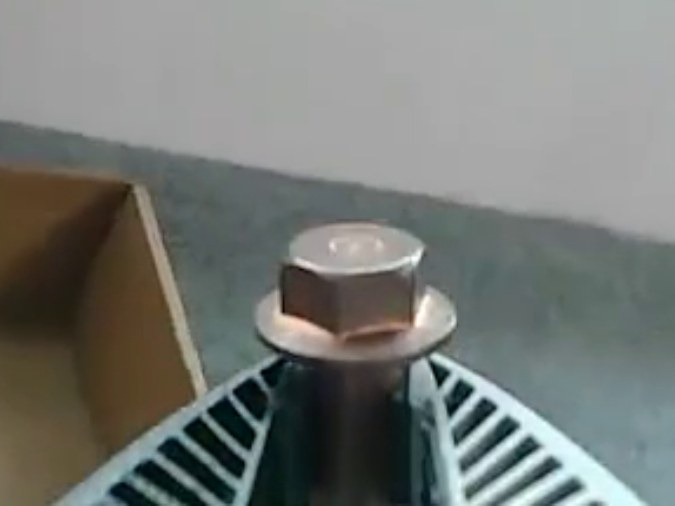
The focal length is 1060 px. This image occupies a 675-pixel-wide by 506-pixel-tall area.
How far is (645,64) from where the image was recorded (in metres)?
0.533

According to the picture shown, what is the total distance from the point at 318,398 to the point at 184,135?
0.381m

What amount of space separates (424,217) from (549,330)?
86 mm

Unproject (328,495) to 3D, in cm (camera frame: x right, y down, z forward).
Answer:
(-0.1, 2.7, 11.8)

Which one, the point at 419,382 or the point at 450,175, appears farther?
the point at 450,175

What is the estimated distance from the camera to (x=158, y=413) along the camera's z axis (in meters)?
0.310

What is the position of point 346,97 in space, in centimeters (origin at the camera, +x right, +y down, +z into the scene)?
(0.4, -7.3, 49.3)

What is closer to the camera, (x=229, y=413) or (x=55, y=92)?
(x=229, y=413)

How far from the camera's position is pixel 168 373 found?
0.309 meters

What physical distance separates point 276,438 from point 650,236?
1.838ft

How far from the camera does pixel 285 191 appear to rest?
506 mm

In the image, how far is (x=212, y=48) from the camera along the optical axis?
45.3 cm

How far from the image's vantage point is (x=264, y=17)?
449mm

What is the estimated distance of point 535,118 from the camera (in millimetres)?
538

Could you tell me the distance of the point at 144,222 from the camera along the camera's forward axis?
336mm

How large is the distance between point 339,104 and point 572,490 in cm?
40.8

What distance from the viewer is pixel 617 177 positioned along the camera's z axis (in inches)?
23.21

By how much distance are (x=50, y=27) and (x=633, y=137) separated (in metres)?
0.312

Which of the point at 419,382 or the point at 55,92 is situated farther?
the point at 55,92

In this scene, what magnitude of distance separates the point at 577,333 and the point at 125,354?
0.883 feet

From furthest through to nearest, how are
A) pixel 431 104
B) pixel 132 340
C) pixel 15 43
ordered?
pixel 431 104 > pixel 15 43 > pixel 132 340

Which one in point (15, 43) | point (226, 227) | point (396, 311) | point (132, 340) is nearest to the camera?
point (396, 311)

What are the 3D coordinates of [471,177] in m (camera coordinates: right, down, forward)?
(0.071, -0.040, 0.555)
